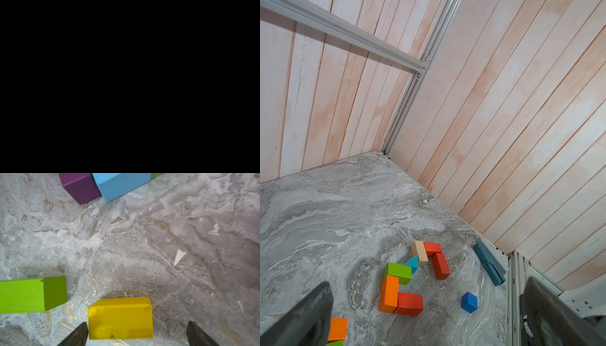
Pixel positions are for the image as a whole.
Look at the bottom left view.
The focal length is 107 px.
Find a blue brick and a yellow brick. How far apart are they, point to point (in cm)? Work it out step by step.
Blue brick: pixel (121, 184), depth ≈ 11.2 cm
Yellow brick: pixel (120, 317), depth ≈ 9.1 cm
Gap across the image ≈ 12.1 cm
Depth gap = 11.2 − 9.1 = 2.1 cm
Straight-line distance = √(gap across the image² + depth gap²) = √(12.1² + 2.1²) = 12.3 cm
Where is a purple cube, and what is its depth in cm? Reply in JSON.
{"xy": [80, 188], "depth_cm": 10.8}
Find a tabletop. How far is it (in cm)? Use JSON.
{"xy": [140, 247], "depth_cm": 12.4}
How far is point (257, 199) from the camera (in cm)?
12.0
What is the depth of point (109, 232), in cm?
12.6
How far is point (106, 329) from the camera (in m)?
0.09
